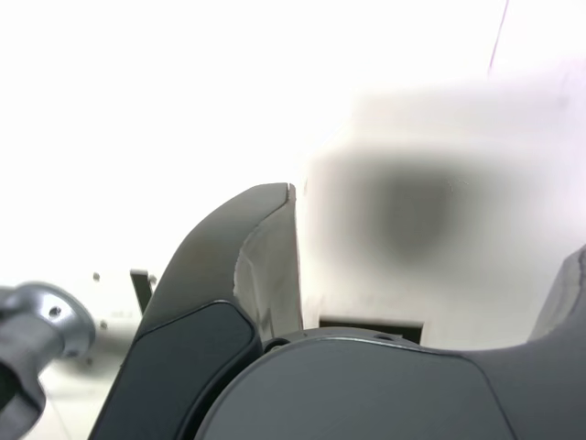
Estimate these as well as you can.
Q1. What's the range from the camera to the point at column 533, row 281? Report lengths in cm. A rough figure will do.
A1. Looks like 30 cm.

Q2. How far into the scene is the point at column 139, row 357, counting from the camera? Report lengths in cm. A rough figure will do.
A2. I'd estimate 7 cm.

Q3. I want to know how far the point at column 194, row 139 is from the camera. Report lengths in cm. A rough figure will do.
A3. That's 29 cm.

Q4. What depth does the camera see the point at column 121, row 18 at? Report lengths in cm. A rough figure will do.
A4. The point at column 121, row 18 sits about 26 cm away.

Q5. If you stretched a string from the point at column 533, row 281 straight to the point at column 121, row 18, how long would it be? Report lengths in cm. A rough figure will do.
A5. Looks like 38 cm.

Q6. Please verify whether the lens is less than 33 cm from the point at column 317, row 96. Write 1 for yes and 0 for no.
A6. 1

